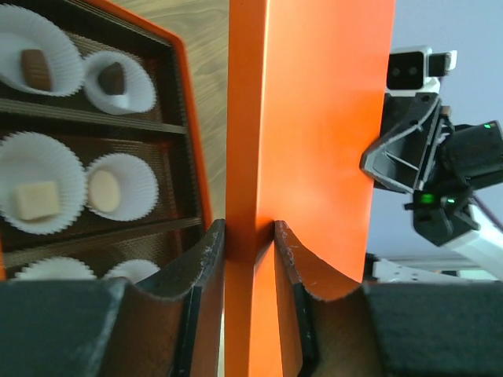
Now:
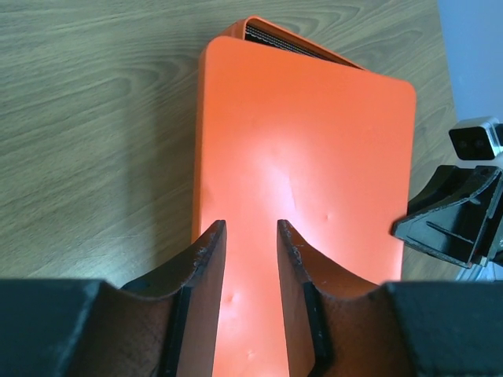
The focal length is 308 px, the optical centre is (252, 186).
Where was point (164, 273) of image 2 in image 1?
on the gripper
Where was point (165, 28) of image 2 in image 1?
out of view
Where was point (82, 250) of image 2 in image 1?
out of view
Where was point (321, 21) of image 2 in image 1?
out of view
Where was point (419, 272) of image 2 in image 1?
hidden
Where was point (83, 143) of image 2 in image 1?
out of view
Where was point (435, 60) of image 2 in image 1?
hidden
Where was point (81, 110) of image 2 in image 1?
out of view
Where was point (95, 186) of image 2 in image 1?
out of view
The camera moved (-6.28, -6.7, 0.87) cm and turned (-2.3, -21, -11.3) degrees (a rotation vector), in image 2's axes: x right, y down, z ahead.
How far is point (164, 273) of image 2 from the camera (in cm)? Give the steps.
Same point in image 1: it moves with the camera, so can't triangulate
Depth ~ 8.4 cm
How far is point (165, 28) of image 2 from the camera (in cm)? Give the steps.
Same point in image 1: out of view, so can't triangulate
Depth ~ 24.9 cm
